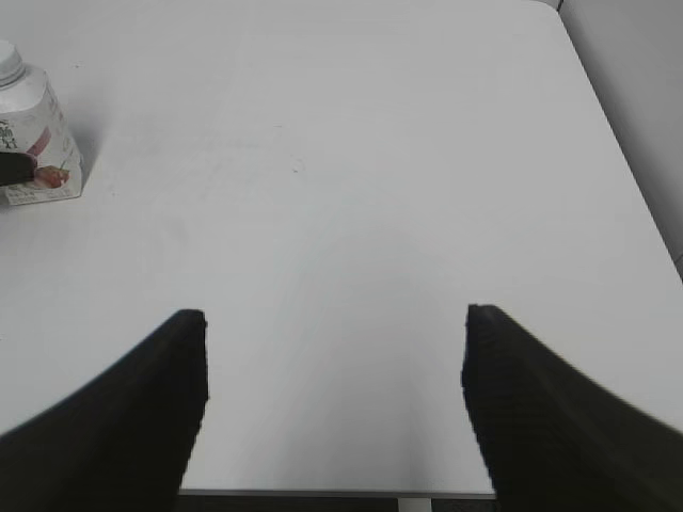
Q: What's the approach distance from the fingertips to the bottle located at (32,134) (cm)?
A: 30.9
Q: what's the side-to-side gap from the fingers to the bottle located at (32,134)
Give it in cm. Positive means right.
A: -23.0
